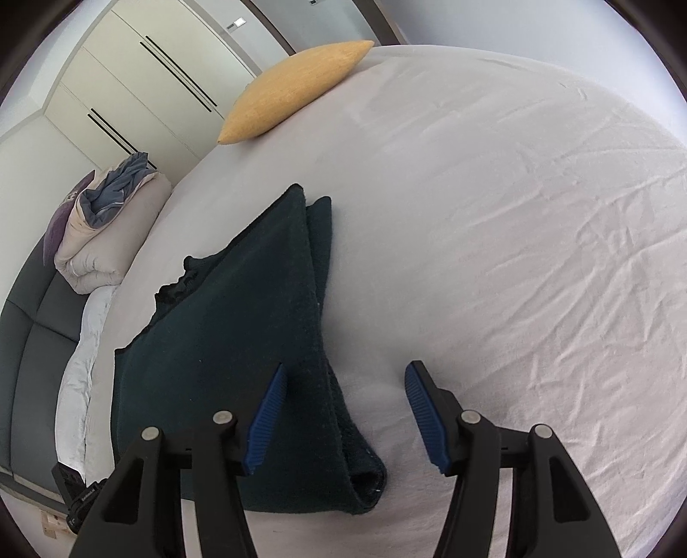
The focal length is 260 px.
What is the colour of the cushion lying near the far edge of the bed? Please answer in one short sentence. The cushion is yellow.
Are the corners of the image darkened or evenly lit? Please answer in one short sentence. The corners of the image are darkened.
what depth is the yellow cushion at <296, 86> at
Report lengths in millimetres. Approximately 439 mm
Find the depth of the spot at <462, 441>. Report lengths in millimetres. Approximately 65 mm
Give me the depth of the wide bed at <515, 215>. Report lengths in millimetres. Approximately 115 mm
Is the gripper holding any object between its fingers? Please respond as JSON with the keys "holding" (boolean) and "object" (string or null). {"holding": false, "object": null}
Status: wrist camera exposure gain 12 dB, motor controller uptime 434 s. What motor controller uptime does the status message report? 434 s
